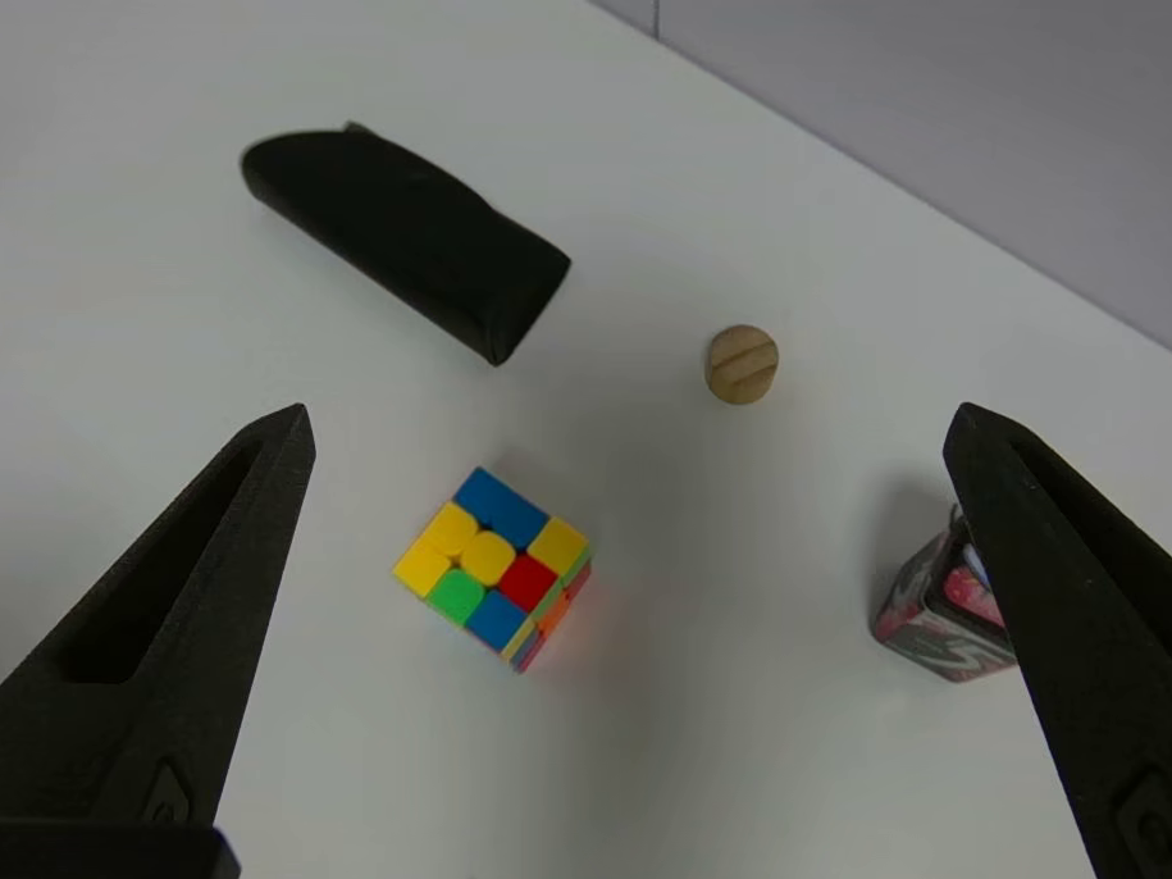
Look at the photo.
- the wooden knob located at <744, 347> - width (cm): 3
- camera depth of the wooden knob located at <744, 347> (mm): 397
